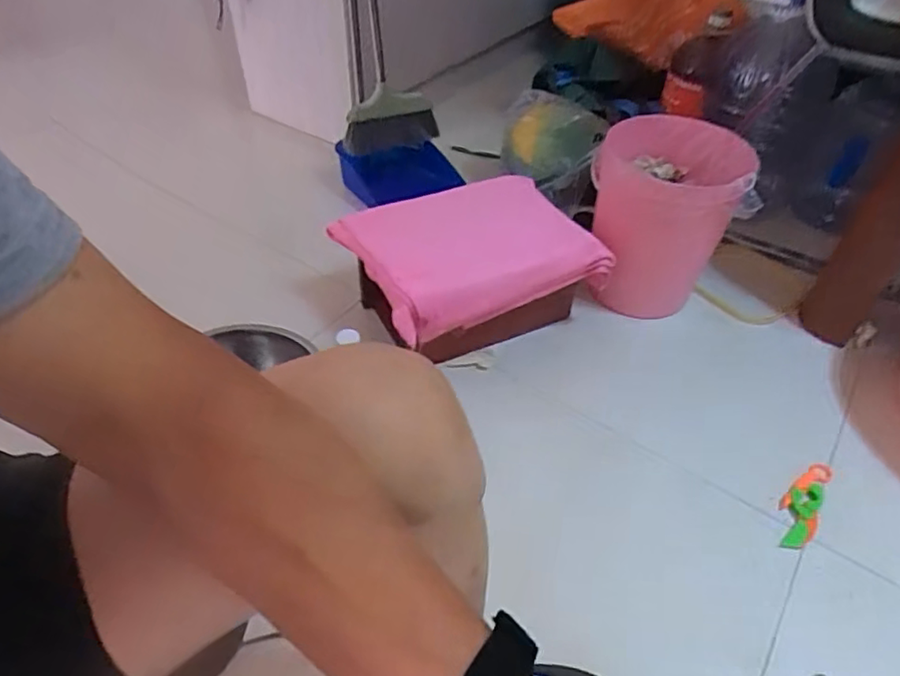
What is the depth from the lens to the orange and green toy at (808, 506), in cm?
88.8
